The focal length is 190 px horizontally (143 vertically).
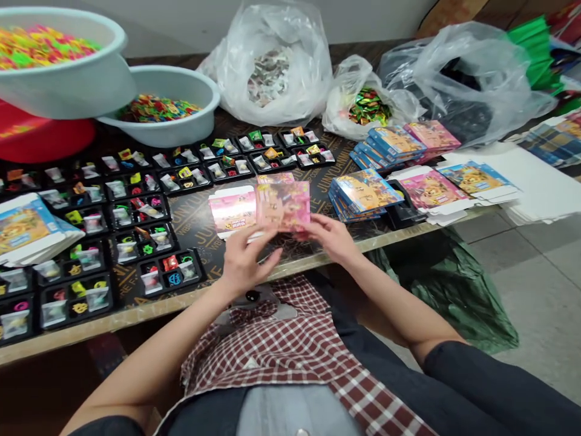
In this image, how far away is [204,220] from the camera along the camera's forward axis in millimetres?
453

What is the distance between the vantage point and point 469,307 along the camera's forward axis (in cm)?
67.0

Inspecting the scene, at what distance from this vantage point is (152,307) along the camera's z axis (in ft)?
1.11

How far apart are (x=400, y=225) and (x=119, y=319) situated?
0.64m

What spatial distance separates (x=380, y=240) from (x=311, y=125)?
20.79 inches

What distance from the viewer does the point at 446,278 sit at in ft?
2.37

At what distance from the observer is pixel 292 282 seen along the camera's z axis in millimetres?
450

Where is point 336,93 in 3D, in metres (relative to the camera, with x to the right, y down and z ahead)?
(0.131, -0.481, 0.564)

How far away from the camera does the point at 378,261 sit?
23.68 inches

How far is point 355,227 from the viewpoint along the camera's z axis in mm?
488

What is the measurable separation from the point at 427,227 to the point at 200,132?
71.1 cm

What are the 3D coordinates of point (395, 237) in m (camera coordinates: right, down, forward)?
(0.247, 0.063, 0.460)

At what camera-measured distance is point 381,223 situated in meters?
0.50

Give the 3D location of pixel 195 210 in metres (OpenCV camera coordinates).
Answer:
(-0.245, -0.024, 0.472)

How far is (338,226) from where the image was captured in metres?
0.33

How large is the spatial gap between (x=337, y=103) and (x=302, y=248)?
561 millimetres

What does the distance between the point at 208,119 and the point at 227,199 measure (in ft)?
1.15

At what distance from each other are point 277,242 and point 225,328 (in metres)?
0.25
